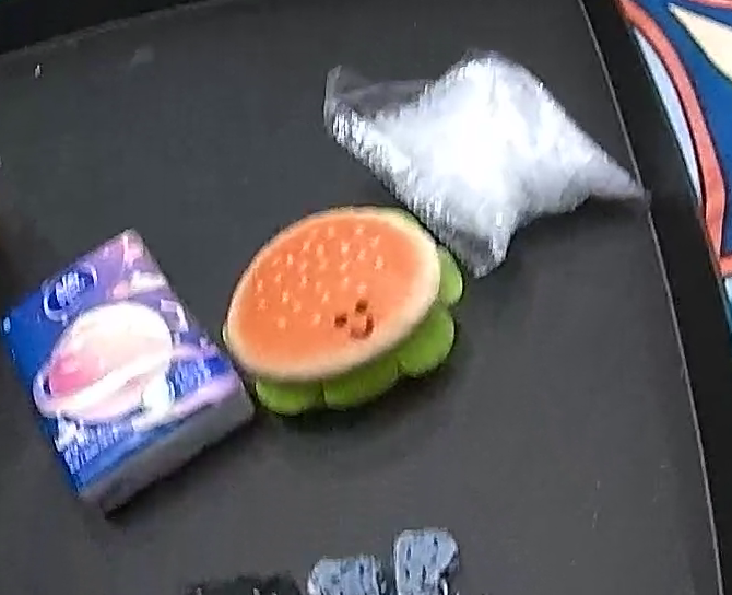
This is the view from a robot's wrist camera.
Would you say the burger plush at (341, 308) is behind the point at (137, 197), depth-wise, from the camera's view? no
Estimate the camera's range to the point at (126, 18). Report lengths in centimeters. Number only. 34.6
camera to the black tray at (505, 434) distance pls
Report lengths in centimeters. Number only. 20.1
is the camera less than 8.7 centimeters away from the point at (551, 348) no
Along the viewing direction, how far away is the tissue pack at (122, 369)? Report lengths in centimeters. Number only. 20.3
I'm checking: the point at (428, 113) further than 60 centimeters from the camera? no
